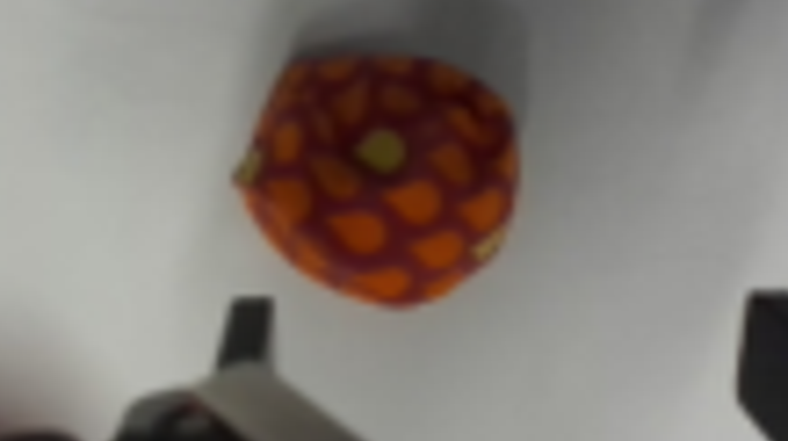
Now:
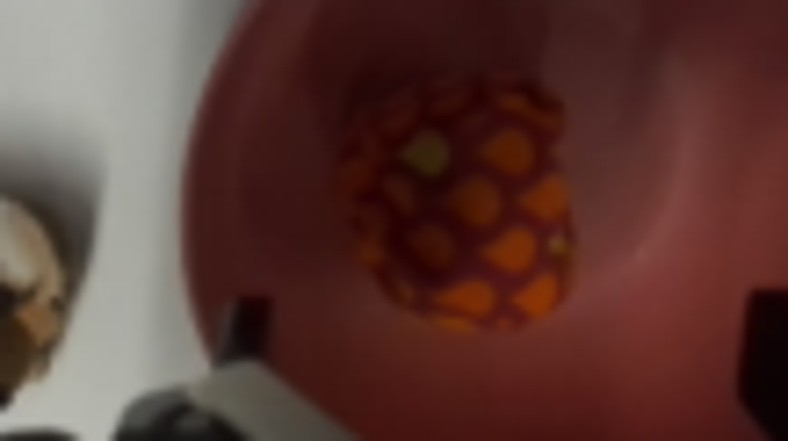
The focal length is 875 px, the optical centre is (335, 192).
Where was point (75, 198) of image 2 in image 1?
out of view
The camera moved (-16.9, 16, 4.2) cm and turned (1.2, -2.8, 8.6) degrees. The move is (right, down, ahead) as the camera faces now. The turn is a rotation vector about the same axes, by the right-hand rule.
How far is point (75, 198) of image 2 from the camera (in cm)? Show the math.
In image 1: out of view, so can't triangulate
Depth ≈ 24.7 cm
